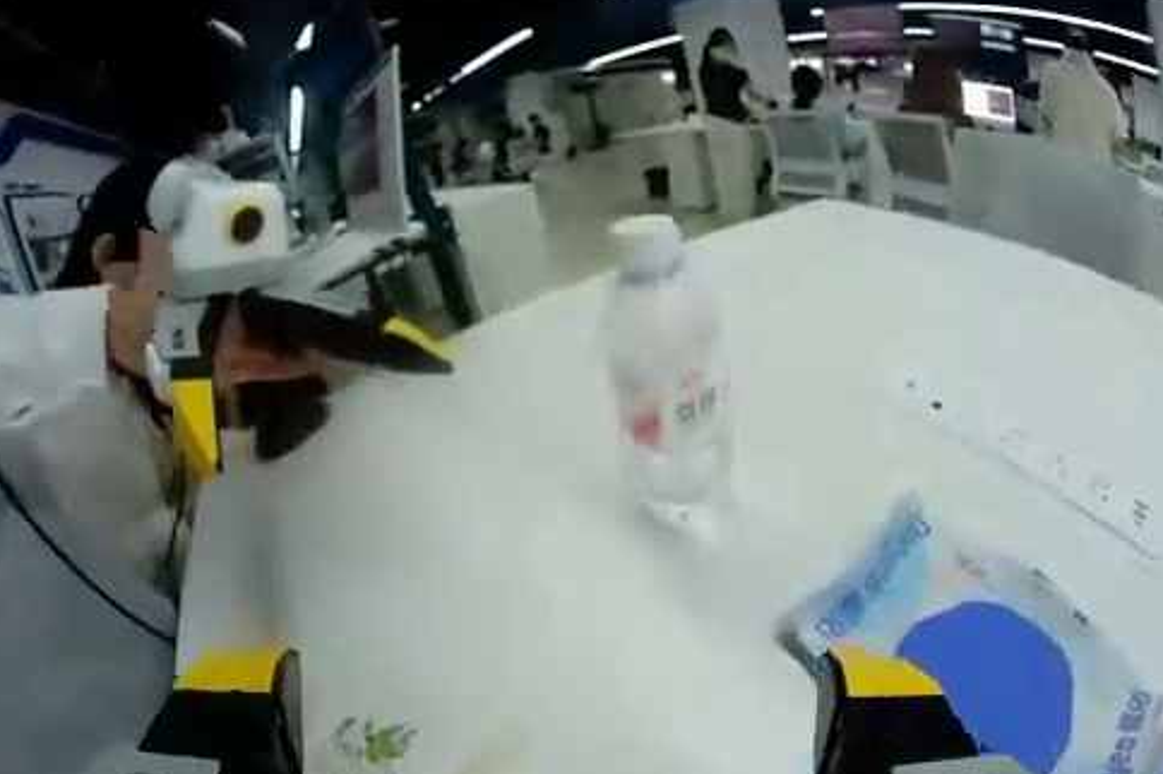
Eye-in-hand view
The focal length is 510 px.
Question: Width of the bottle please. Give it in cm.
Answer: approx. 5.6 centimetres

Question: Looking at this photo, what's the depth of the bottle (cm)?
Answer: approx. 22.9 centimetres

